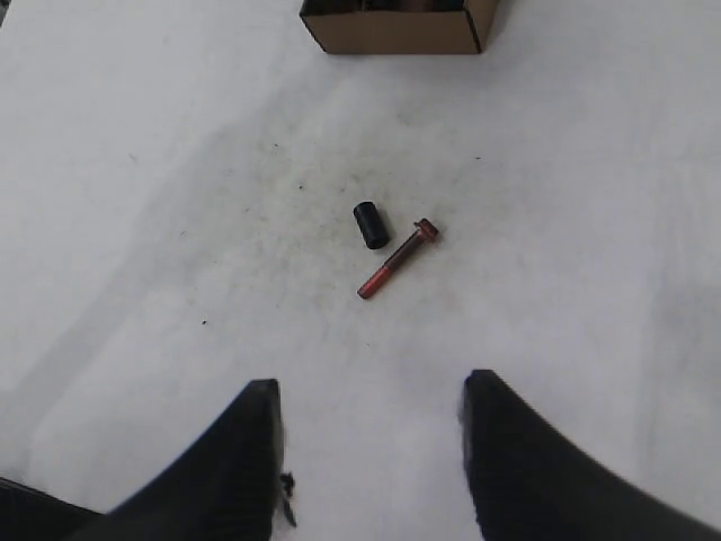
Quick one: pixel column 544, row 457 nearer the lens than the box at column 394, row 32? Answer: Yes.
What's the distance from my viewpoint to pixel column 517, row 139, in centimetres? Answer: Approximately 40.7 centimetres.
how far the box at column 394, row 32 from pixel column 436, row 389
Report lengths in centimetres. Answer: Approximately 28.3 centimetres.
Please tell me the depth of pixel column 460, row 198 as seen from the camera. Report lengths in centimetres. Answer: Approximately 40.8 centimetres.
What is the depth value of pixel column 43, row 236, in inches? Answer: Approximately 22.6 inches.
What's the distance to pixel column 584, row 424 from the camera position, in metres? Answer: Approximately 0.327 metres.
